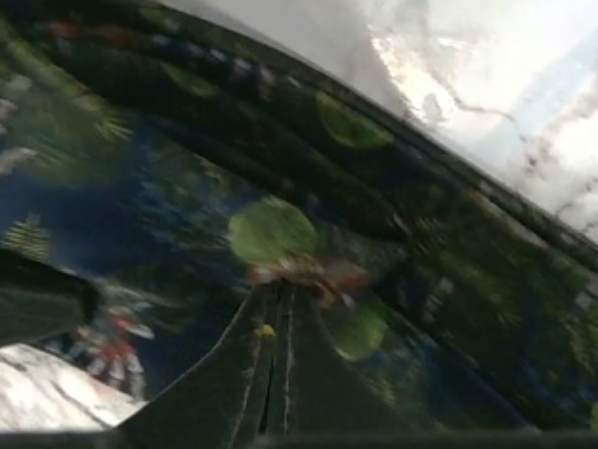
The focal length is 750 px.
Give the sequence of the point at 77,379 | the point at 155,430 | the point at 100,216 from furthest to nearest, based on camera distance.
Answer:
1. the point at 77,379
2. the point at 100,216
3. the point at 155,430

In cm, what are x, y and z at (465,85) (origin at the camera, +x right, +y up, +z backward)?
(3.2, 2.7, -14.5)

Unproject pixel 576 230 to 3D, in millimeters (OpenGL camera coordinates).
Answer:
(54, -1, -146)

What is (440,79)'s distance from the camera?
0.147 meters

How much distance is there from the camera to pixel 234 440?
0.077m

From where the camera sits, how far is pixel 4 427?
249 millimetres

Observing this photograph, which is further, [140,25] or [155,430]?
[140,25]

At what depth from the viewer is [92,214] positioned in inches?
4.89

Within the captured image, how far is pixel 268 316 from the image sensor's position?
12.5cm

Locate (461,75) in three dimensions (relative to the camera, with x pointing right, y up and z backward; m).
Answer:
(0.032, 0.029, -0.145)

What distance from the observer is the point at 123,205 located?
0.124m

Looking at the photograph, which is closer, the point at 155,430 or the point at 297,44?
the point at 155,430

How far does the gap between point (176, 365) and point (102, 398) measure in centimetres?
8.9

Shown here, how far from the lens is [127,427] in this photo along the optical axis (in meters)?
0.083

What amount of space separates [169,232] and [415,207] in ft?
0.166

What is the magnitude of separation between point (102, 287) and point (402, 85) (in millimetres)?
70

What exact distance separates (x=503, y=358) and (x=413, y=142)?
1.84 inches

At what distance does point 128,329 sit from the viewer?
0.142 m

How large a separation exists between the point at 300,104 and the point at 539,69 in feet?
0.151

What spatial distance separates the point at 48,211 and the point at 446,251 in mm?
75

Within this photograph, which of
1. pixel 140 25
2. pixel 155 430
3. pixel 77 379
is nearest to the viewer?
pixel 155 430

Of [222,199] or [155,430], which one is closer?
[155,430]

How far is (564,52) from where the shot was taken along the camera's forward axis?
13.5 cm
